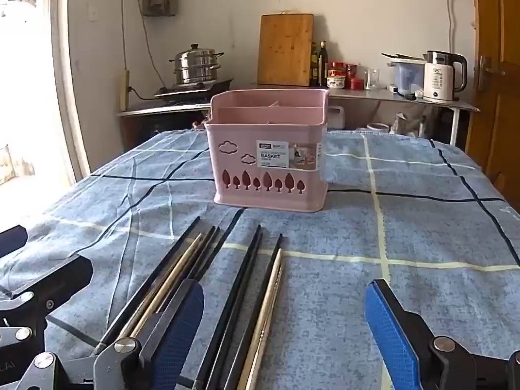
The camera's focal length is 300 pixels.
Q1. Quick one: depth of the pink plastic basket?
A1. 0.34m

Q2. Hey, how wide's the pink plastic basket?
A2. 0.14m

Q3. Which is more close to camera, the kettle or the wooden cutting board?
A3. the kettle

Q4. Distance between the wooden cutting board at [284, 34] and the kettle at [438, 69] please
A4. 0.88m

